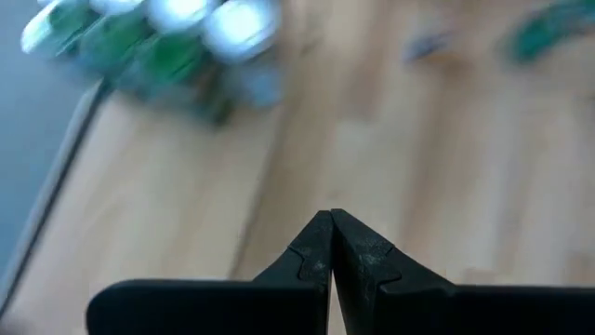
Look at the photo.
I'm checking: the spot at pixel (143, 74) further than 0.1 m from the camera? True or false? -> true
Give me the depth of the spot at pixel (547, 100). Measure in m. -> 0.35
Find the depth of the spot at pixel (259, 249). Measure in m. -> 0.34
